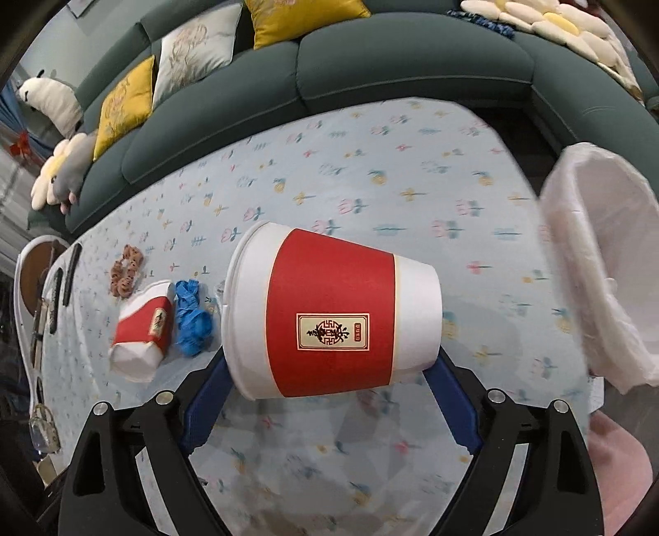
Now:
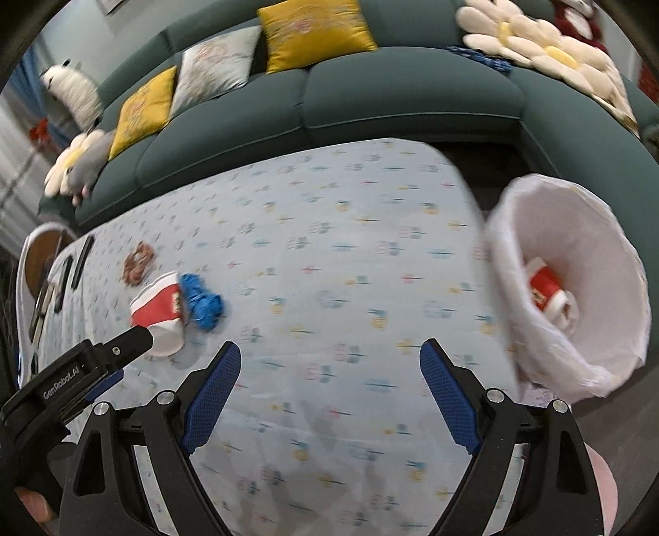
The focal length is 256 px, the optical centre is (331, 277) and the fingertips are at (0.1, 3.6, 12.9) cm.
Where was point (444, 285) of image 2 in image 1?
[516, 273]
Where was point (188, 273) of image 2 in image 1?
[183, 279]
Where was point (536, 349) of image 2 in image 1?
[610, 344]
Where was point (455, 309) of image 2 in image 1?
[531, 303]
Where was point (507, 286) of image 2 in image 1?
[586, 274]
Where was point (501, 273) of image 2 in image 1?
[579, 259]
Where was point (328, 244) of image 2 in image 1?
[368, 227]
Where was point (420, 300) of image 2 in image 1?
[493, 295]
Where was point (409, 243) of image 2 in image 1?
[469, 222]
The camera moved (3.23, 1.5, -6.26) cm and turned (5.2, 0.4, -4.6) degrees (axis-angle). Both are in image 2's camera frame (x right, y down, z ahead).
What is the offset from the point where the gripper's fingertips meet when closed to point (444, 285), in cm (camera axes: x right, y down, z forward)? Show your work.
Match in image 1: (516, 273)
Lens distortion: too large to triangulate
Depth ≈ 21.4 cm
Right of the camera ≈ 10.2 cm
Down from the camera ≈ 0.7 cm
From the fingertips = (right, down, depth) - fingertips = (10.2, 0.7, 21.4) - (0.1, 3.6, 12.9) = (10.1, -2.9, 8.5) cm
Between the fingers? no
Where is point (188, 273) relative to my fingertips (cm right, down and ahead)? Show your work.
Match in image 1: (183, 279)
Lens distortion: large, but it mostly cancels out here
With the camera's turn undone = (183, 279) rotated by (-5.2, -0.4, 4.6) degrees = (180, 290)
Parallax in y = 290 - 273 = 17 px
Pixels from centre = 290 - 277 = 13 px
Depth = (focal length · move down - pixels from centre · move ahead) / parallax = (256 · 1.5 - 13 · (-6.26)) / 17 = (384 - (-81.38)) / 17 = 465.38 / 17 = 27.4 cm
Right of the camera ≈ -17.2 cm
Down from the camera ≈ -0.5 cm
From the fingertips = (right, down, depth) - fingertips = (-17.2, -0.5, 27.4) - (0.1, 3.6, 12.9) = (-17.3, -4.1, 14.5) cm
Between the fingers? no
